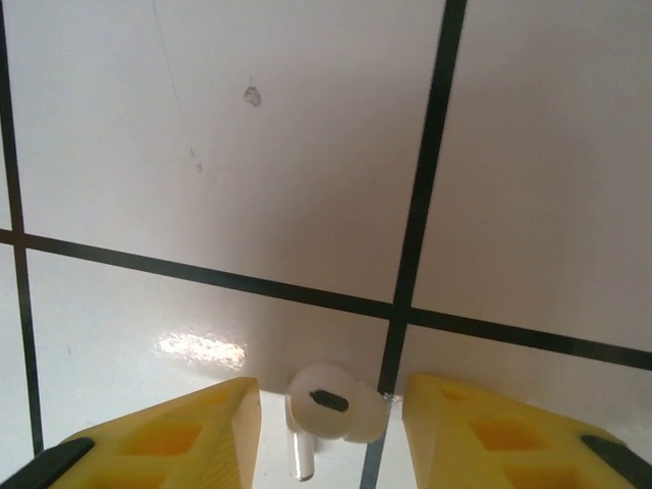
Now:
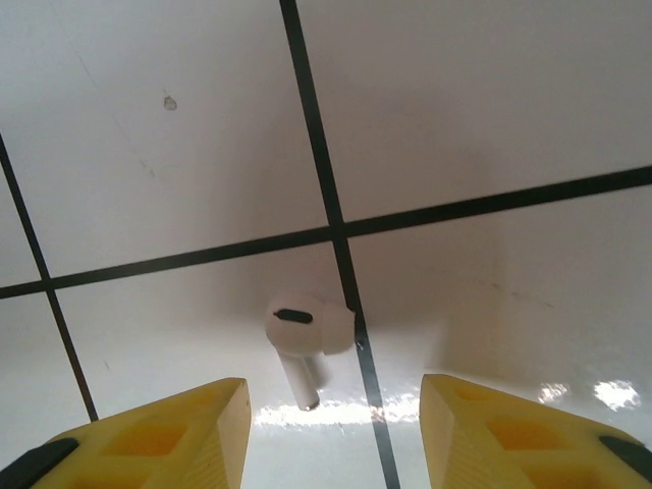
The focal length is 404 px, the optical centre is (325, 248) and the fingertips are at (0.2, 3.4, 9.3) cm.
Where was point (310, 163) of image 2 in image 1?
[399, 233]
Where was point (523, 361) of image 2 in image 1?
out of view
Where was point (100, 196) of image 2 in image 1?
[120, 165]
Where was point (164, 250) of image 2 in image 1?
[181, 255]
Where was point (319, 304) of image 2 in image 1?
[351, 381]
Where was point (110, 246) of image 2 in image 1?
[113, 226]
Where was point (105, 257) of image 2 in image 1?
[100, 235]
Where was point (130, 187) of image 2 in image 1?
[164, 171]
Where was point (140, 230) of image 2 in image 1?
[157, 223]
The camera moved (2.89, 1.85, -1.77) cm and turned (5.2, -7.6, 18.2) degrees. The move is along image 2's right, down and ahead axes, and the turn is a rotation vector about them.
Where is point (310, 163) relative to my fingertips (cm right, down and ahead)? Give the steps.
Match in image 1: (399, 233)
Lens distortion: small
Corrected for the turn = (399, 233) rotated by (-5.2, 7.6, -18.2) degrees = (452, 238)
Shift in x = 452 - 310 = 142 px
Pixels from centre = 452 - 325 = 127 px
Depth = (focal length × move right - pixels from centre × move ahead) / shift = (404 × 2.89 - 127 × (-1.77)) / 142 = (1167.56 - (-224.79)) / 142 = 1392.35 / 142 = 9.8 cm
Right of the camera = (x - centre x) × depth / focal length = (310 - 325) × 9.8 / 404 = -0.4 cm
Down from the camera = (y - centre y) × depth / focal length = (163 - 248) × 9.8 / 404 = -2.1 cm
From the fingertips = (right, down, depth) - fingertips = (-0.4, -2.1, 9.8) - (0.2, 3.4, 9.3) = (-0.6, -5.5, 0.5) cm
Between the fingers? no
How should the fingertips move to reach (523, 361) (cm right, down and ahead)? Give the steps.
Match in image 1: out of view, so can't triangulate
Estimated depth ≈ 9.5 cm
Right of the camera = (x - centre x) × depth / focal length = (523 - 325) × 9.5 / 404 = 4.7 cm
Down from the camera = (y - centre y) × depth / focal length = (361 - 248) × 9.5 / 404 = 2.7 cm
From the fingertips = (right, down, depth) - fingertips = (4.7, 2.7, 9.5) - (0.2, 3.4, 9.3) = (4.5, -0.7, 0.2) cm
Between the fingers? maybe
